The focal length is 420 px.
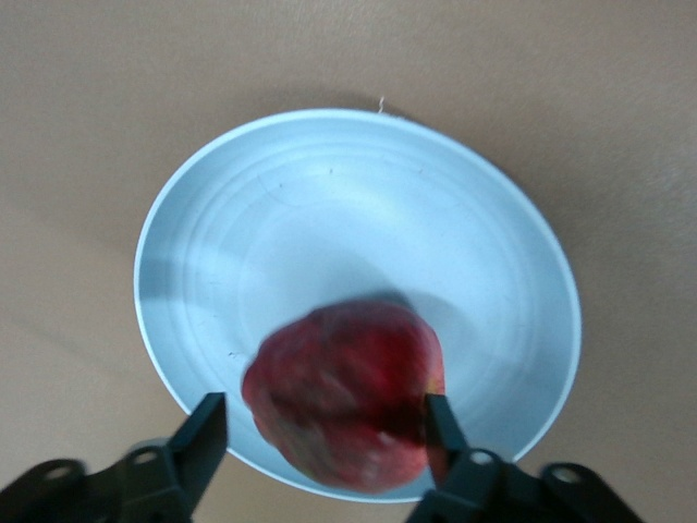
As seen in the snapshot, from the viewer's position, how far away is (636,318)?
188mm

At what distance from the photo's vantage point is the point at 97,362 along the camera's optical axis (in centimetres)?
27.1

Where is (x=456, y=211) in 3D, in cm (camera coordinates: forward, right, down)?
(17.6, 4.4, -2.3)

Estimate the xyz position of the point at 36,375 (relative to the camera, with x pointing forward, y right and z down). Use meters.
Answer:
(0.289, -0.218, 0.076)

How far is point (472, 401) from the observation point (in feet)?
0.693

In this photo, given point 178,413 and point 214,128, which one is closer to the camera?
point 214,128

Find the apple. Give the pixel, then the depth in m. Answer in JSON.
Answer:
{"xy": [343, 392], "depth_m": 0.148}

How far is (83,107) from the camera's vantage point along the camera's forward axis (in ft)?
0.656

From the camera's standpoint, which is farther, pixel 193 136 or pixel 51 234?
pixel 51 234

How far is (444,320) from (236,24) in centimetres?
15.8

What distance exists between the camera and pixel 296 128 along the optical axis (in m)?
0.166

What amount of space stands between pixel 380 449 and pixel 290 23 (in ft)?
0.540

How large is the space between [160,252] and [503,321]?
160 mm

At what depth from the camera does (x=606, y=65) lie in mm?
152

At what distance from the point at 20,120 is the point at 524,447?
291 millimetres

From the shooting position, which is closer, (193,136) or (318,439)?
(318,439)

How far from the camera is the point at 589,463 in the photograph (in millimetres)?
226

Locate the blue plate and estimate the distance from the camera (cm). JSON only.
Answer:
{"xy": [326, 219], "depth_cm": 19.2}

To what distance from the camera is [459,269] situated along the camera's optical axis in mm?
189
